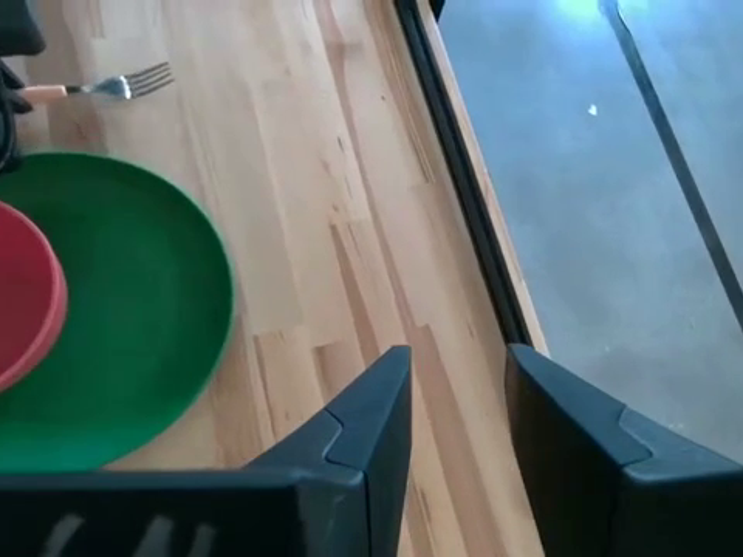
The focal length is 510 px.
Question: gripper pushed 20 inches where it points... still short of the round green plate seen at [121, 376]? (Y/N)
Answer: N

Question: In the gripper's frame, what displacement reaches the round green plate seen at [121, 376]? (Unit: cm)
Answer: 25.4 centimeters left / 16.2 centimeters down / 25.9 centimeters forward

